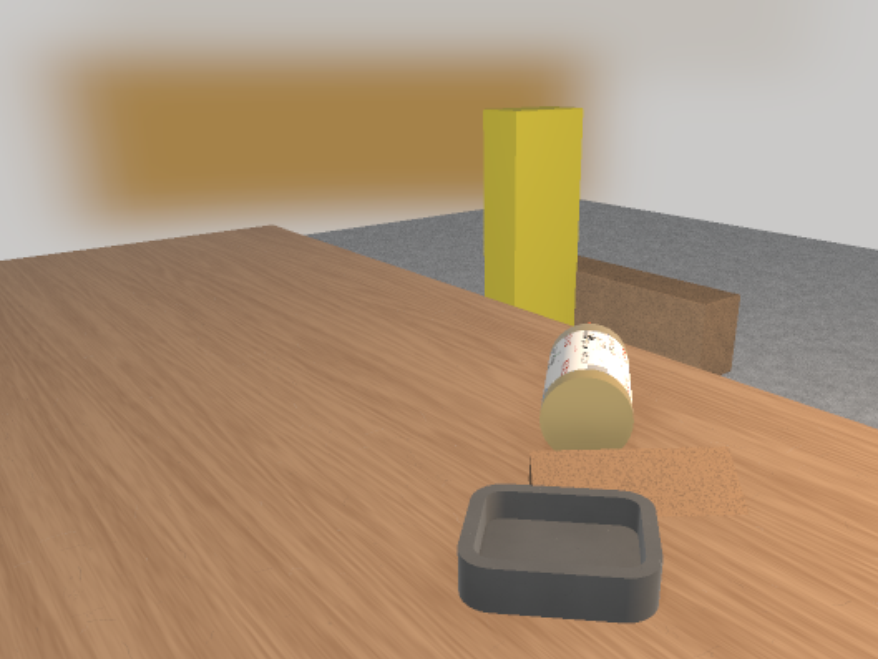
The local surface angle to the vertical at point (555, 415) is 0°.
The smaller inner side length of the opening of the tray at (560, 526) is 64 millimetres.
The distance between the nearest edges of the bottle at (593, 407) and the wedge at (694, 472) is 18 millimetres.
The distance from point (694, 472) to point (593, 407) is 75 millimetres.
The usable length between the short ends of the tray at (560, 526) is 84 millimetres.
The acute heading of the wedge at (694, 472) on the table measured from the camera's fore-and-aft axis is 88°.
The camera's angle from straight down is 72°.
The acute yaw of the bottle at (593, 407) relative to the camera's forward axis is 12°.
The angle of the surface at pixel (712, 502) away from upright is 65°.
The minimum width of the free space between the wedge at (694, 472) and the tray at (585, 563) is 5 millimetres.
